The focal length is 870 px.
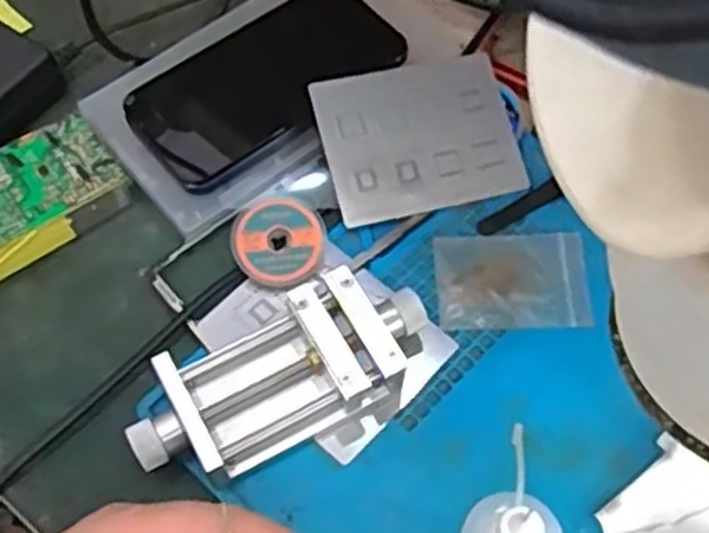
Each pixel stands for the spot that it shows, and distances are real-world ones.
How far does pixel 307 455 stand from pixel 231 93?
0.43 meters

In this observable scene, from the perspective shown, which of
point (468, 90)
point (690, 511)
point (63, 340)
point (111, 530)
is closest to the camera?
point (111, 530)

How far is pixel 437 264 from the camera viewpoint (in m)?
0.43

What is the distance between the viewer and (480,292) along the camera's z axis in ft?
1.39

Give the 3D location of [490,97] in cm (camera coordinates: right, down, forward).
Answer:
(7.2, -8.9, 46.4)

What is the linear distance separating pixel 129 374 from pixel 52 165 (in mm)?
120

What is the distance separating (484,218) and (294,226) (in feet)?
0.32

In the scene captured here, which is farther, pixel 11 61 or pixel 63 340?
pixel 11 61

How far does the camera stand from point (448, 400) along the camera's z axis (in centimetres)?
39.9

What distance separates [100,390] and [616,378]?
0.778 ft

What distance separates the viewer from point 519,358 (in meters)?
0.41

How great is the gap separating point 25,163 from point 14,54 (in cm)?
6.9

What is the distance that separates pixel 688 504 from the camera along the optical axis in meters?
0.37

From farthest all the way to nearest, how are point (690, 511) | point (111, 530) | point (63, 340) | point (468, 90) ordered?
point (468, 90)
point (63, 340)
point (690, 511)
point (111, 530)

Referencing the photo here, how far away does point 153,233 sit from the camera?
1.478ft

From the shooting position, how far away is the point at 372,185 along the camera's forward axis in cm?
44.6

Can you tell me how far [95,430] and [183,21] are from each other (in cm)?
24.9

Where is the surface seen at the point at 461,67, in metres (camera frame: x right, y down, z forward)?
(0.057, -0.106, 0.467)

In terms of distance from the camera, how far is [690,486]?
36.9cm

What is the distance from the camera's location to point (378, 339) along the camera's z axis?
1.251 feet

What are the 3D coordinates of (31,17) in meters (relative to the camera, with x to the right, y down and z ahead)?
(-0.196, -0.151, 0.528)

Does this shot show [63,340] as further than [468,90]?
No
